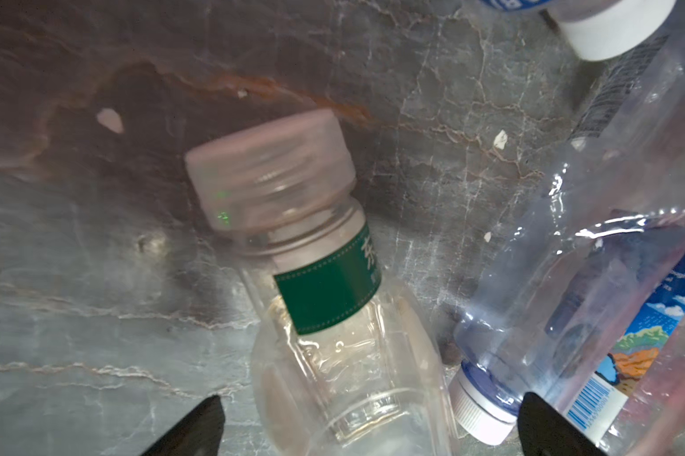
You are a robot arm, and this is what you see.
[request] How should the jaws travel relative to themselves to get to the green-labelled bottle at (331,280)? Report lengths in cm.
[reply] Left: 1.0 cm, up: 4.5 cm and forward: 0.1 cm.
